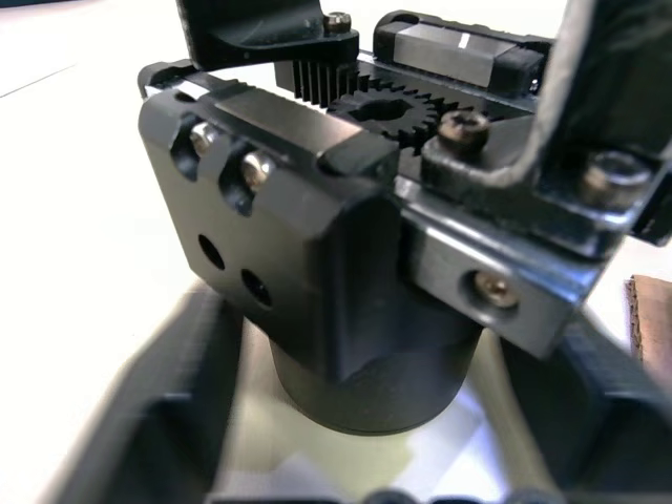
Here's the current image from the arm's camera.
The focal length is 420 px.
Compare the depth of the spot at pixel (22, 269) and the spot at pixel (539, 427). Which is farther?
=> The spot at pixel (22, 269)
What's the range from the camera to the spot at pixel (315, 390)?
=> 3.0 inches
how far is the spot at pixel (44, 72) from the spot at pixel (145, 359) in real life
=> 10.1 inches
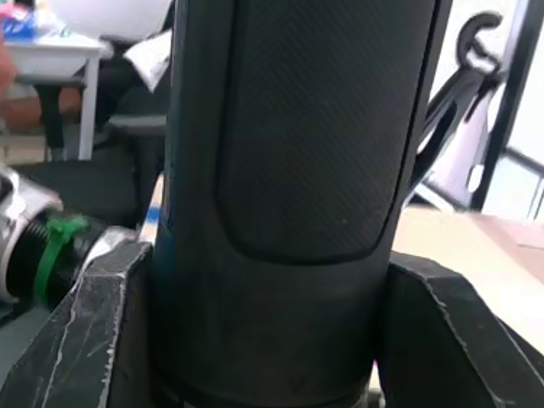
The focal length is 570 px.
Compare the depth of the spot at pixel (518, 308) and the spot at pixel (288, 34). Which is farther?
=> The spot at pixel (518, 308)
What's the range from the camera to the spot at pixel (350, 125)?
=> 2.8 inches
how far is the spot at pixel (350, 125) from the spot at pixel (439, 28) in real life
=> 0.7 inches
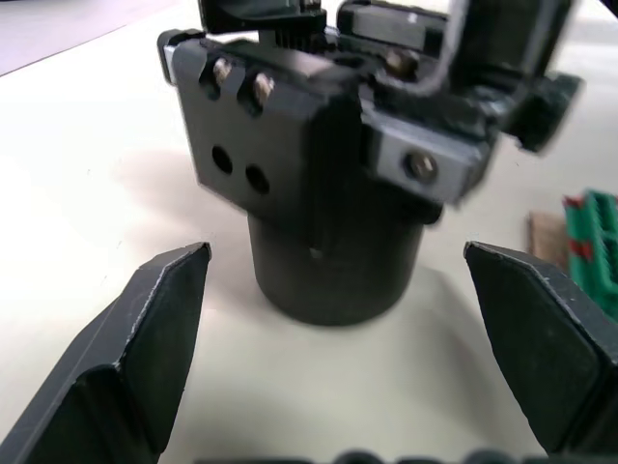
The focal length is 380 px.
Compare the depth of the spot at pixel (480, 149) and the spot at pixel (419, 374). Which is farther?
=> The spot at pixel (419, 374)
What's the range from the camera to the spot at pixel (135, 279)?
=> 2.8 inches
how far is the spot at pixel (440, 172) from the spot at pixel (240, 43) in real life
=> 1.7 inches
